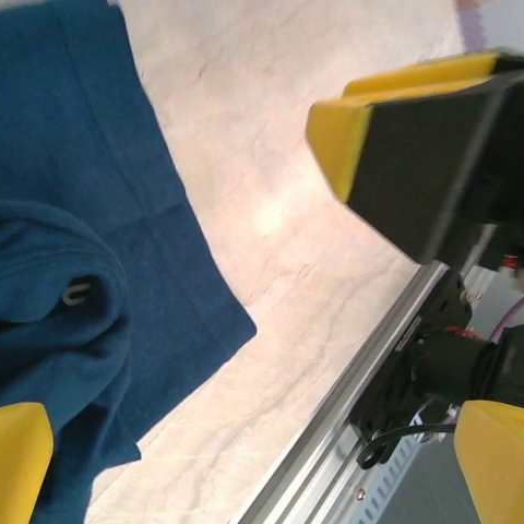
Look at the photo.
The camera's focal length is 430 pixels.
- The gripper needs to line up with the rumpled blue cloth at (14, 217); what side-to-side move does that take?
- 76 millimeters left, more or less.
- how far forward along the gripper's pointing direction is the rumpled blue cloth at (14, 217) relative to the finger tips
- Roughly 62 millimeters ahead of the tips.
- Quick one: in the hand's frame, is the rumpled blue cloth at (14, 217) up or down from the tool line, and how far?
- Shift 25 millimeters up.
